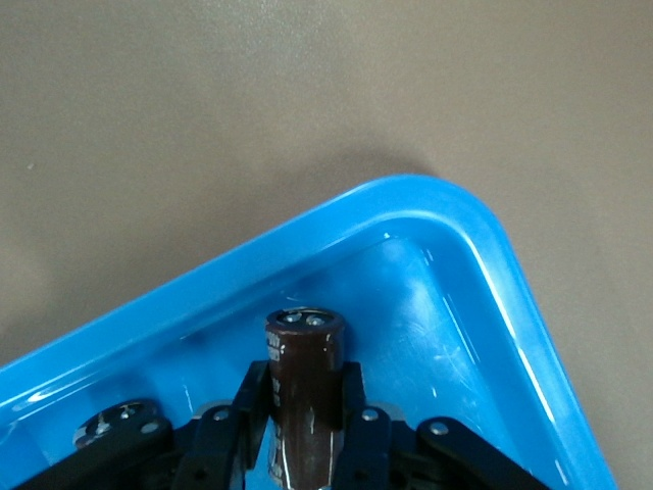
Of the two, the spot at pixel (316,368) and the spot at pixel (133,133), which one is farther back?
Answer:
spot at pixel (133,133)
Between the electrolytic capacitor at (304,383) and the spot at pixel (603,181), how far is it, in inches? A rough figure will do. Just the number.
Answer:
5
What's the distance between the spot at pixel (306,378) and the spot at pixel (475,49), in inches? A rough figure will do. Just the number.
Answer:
5
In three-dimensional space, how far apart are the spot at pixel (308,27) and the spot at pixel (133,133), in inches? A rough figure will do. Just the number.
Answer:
3
